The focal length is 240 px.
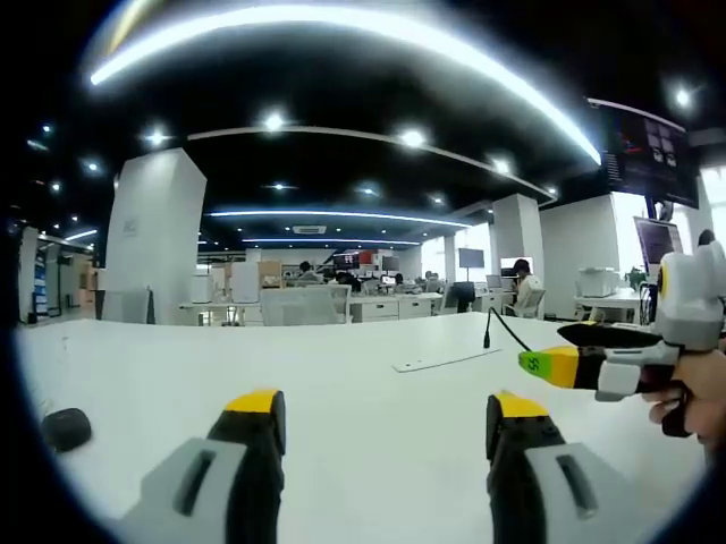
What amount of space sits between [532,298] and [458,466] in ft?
11.17

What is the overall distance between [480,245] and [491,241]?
1.143 feet

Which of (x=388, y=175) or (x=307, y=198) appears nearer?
(x=388, y=175)

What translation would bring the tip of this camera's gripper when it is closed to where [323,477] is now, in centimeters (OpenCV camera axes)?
(-5.1, 13.7, 4.1)

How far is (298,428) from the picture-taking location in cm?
24.9

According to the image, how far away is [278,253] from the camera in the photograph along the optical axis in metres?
5.46

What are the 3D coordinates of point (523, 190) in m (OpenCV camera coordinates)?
(3.004, -1.883, 4.128)

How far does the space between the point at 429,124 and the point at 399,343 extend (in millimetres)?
2944

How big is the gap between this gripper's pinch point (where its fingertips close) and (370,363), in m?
0.42

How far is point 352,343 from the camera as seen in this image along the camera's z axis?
70.2 centimetres

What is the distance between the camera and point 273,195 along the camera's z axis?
4321 mm

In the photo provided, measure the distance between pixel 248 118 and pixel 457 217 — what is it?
530.5 centimetres

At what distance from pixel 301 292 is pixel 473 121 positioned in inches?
114.17

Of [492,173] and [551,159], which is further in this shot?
[492,173]

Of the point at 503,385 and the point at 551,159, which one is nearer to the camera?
the point at 503,385

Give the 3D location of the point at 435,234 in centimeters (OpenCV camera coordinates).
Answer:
(145.4, -124.0, 618.9)

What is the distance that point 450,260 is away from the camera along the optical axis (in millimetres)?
6283

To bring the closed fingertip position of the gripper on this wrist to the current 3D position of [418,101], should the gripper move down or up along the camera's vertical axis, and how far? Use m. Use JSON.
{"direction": "up", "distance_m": 2.098}

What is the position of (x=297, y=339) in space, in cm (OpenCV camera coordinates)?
(-27.2, 19.4, 74.1)

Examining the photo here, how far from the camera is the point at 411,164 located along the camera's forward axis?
365.6 centimetres

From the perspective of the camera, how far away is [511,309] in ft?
10.09

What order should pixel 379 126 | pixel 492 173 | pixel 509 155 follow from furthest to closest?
1. pixel 492 173
2. pixel 509 155
3. pixel 379 126

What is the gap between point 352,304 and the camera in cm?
262.8

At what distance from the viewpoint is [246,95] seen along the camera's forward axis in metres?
1.72

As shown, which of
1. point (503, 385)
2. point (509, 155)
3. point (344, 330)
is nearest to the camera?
point (503, 385)

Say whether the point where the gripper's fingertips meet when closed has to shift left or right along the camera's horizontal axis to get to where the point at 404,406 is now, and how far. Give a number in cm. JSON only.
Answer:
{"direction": "right", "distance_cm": 3.8}

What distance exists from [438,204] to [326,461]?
18.545 feet
